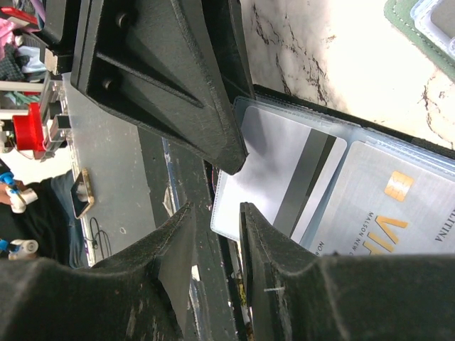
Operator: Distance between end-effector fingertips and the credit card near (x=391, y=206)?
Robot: 8.1 cm.
